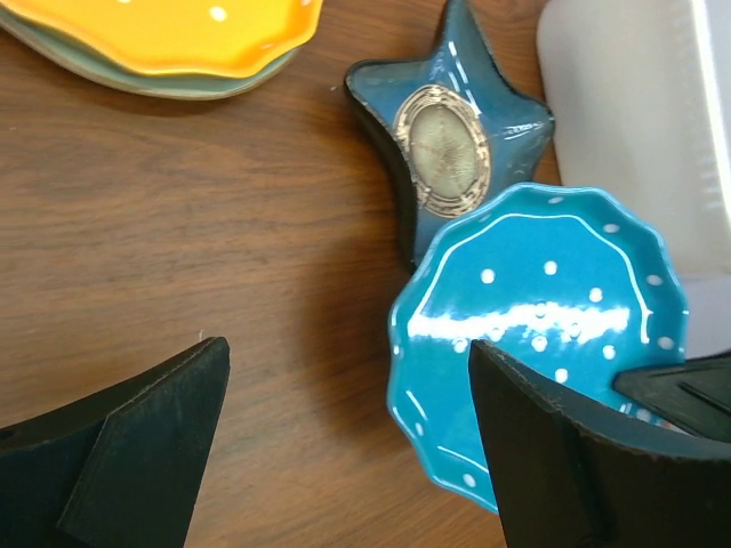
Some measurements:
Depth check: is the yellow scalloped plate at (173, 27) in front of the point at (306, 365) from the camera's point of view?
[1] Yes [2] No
[1]
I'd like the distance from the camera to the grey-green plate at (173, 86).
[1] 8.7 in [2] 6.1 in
[1]
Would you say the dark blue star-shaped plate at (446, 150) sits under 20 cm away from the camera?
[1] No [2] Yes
[1]
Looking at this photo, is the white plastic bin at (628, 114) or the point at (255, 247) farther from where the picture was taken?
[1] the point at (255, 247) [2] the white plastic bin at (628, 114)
[2]
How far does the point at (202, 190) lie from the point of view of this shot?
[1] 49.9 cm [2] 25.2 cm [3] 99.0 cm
[2]
